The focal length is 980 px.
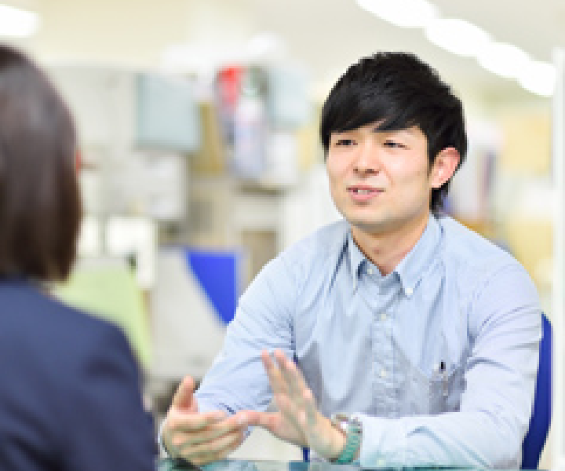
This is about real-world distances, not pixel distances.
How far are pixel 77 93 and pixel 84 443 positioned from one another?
109 inches

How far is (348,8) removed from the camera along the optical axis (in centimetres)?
758

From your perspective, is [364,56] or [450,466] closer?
[450,466]

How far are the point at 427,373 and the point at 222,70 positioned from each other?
256 cm

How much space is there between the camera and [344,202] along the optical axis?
1513 mm

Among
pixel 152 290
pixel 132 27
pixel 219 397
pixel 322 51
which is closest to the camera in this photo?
pixel 219 397

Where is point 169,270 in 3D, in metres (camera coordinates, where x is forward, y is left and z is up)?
(3.54, 0.41, -0.13)

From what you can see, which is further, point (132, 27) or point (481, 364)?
point (132, 27)

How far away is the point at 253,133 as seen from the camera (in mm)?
3748

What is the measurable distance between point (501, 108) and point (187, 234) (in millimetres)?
8793

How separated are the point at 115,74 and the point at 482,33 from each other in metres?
5.59

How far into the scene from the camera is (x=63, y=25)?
6.71 meters

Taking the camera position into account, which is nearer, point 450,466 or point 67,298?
point 450,466

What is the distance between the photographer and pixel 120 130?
11.2 ft

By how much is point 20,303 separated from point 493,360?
2.51ft

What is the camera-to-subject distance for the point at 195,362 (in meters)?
3.47

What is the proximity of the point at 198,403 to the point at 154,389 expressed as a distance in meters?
2.07

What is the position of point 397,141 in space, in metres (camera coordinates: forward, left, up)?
(1.50, -0.18, 0.14)

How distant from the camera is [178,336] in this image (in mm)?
3494

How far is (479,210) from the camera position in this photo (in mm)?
5039

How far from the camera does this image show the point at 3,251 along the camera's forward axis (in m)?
0.78

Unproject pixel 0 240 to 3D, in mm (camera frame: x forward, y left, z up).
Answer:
(780, 226, -4)

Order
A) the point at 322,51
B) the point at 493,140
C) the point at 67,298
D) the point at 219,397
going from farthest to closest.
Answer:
1. the point at 322,51
2. the point at 493,140
3. the point at 67,298
4. the point at 219,397
